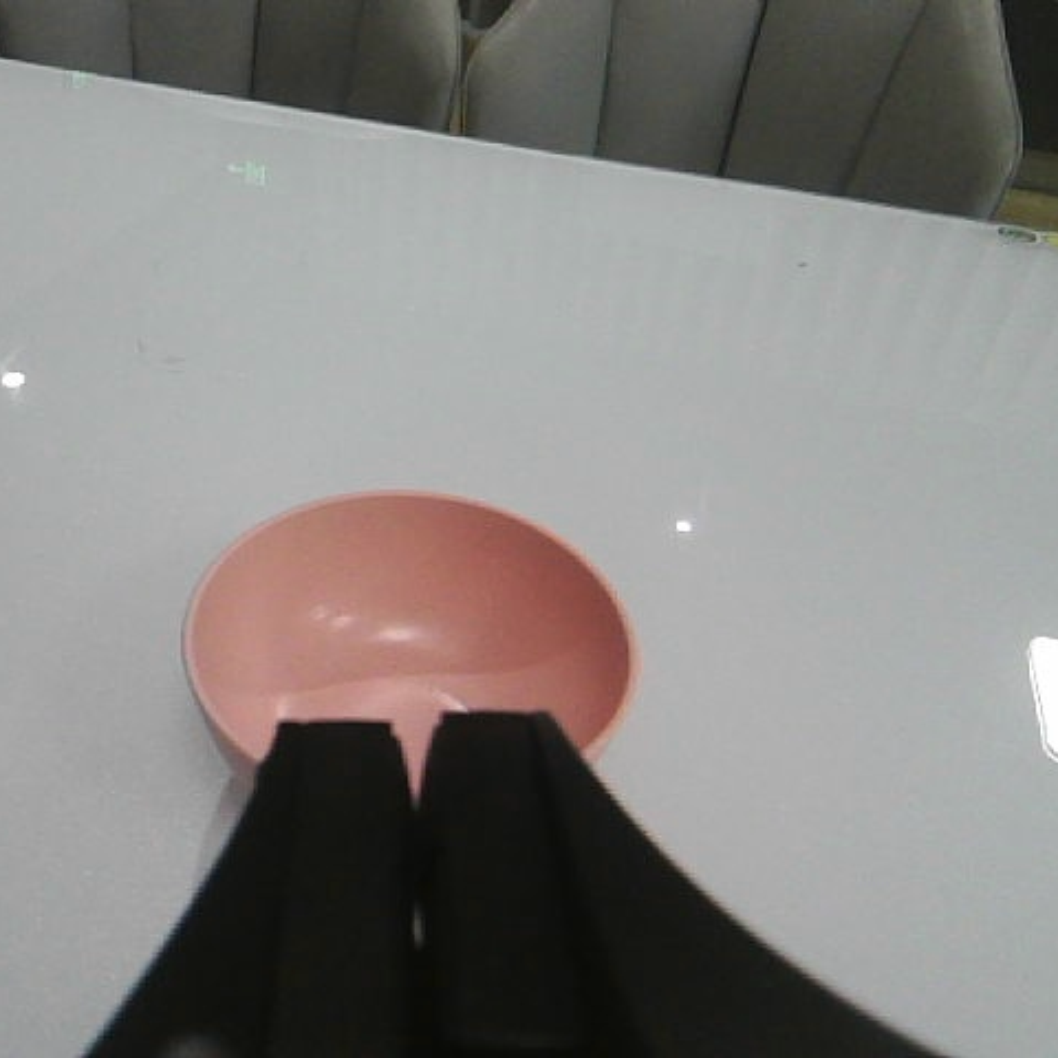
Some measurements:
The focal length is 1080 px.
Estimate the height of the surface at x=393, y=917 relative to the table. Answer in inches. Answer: approximately 8.6 inches
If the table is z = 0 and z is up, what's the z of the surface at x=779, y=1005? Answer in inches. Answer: approximately 8.9 inches
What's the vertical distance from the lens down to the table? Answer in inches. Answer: approximately 11.4 inches
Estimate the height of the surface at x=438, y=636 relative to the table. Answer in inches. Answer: approximately 0.6 inches
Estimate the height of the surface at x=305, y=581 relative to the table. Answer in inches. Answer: approximately 1.4 inches
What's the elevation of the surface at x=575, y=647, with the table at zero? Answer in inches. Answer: approximately 1.4 inches
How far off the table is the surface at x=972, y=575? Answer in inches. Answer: approximately 0.0 inches
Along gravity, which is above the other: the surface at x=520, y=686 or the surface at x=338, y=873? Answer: the surface at x=338, y=873
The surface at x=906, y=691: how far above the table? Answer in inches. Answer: approximately 0.0 inches
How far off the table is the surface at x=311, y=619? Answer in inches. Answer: approximately 1.0 inches
